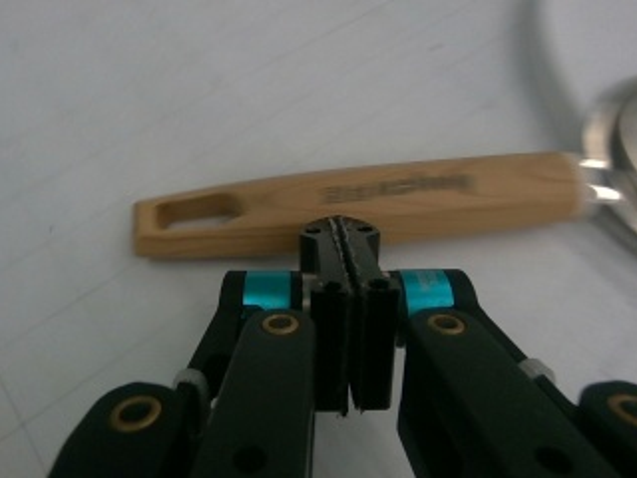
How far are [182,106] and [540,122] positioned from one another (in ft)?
0.386

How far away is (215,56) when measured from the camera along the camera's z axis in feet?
0.465

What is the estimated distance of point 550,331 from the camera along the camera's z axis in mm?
117

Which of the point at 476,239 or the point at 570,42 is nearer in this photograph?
the point at 476,239

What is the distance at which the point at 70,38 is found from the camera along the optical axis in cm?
13.6

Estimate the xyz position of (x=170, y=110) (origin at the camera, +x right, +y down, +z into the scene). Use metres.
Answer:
(-0.045, -0.039, 0.130)

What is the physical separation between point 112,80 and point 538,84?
14.5cm

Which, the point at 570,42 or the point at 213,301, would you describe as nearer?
the point at 213,301

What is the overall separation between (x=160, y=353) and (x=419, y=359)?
0.062 m

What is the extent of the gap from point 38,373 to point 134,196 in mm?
49

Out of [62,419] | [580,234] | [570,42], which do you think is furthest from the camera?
[570,42]

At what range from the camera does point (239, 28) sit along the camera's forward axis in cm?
14.9

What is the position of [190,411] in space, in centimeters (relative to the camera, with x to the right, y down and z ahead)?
(-1.7, 2.3, 5.6)

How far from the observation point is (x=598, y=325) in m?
0.120

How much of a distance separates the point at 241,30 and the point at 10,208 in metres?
0.093

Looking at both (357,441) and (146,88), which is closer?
(357,441)

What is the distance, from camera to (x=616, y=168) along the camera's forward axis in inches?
5.37

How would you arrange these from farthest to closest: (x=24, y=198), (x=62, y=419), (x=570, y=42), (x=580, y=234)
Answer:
(x=570, y=42) → (x=580, y=234) → (x=24, y=198) → (x=62, y=419)

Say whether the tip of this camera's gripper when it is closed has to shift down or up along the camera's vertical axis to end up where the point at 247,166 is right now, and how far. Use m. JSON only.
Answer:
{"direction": "up", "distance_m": 0.028}

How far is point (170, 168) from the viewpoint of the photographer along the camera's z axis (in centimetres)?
12.1

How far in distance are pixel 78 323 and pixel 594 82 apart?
0.168 meters

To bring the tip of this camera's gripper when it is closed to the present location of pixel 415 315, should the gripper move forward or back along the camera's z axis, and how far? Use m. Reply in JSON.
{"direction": "back", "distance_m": 0.041}

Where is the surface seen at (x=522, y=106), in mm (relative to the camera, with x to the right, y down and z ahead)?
(69, -45, 151)

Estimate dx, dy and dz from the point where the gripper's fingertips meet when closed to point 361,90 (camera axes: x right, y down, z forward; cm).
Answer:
(1.3, -5.5, 3.1)

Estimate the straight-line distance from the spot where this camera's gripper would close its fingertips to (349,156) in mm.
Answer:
38

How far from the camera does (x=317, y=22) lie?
155mm

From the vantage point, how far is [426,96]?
147 mm
